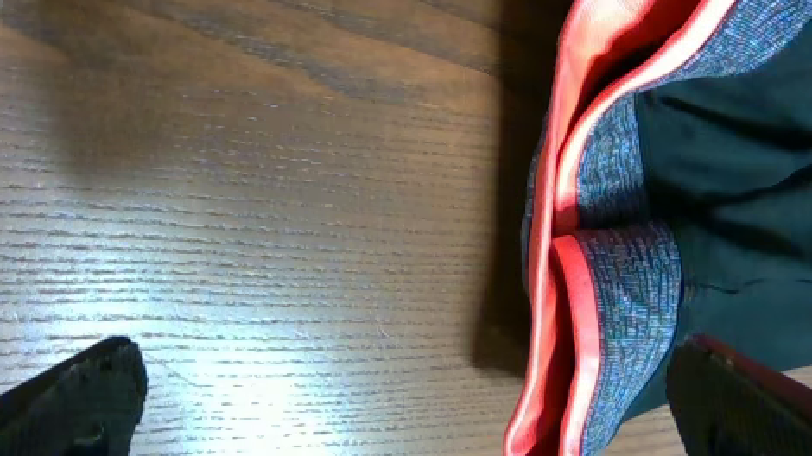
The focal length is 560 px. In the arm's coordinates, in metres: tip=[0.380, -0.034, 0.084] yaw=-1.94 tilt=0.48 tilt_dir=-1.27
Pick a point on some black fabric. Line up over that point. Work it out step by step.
Black fabric: pixel (802, 149)
Going straight down, the gripper lands at: (293, 226)
Offset right in the picture ≈ 0.217 m
Offset up in the picture ≈ 0.019 m
Picture right, in the arm's axes = (cos(yaw), sin(yaw)) = (cos(-1.94), sin(-1.94)) = (-0.361, -0.933)
Picture up, in the arm's axes = (-sin(yaw), cos(yaw)) = (0.933, -0.361)
Move = offset right × picture right + offset up × picture up = 0.217 × (-0.361, -0.933) + 0.019 × (0.933, -0.361) = (-0.061, -0.209) m
Goal = tip + move = (0.380, -0.034) + (-0.061, -0.209) = (0.319, -0.243) m
Length of the move = √((-0.061)² + (-0.209)²) = 0.218 m
Lined up before moving (within 0.02 m)? 0.218 ≥ 0.02, so no
